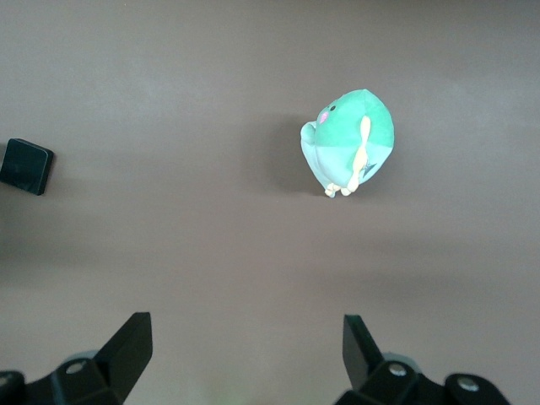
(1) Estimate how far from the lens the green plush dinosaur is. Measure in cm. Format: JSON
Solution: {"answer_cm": 40.6}
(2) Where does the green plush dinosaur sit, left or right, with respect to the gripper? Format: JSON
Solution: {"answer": "right"}
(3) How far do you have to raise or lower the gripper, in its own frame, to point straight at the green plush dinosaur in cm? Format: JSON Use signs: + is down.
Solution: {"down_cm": -10.5}
